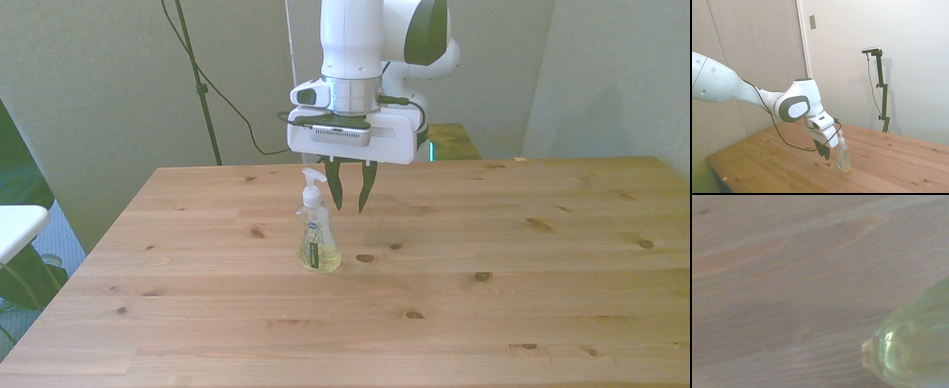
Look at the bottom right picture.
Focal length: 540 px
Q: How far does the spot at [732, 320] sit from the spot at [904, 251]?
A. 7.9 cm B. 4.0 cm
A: A. 7.9 cm
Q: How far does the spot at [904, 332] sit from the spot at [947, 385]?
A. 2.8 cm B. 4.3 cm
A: A. 2.8 cm
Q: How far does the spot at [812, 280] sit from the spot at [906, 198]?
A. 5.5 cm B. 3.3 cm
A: A. 5.5 cm
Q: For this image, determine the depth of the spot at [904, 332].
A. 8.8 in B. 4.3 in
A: A. 8.8 in
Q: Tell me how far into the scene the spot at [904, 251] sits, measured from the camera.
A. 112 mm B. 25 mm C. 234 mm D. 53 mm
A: C. 234 mm
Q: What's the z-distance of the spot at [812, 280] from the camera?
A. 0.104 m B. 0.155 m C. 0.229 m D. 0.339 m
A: C. 0.229 m
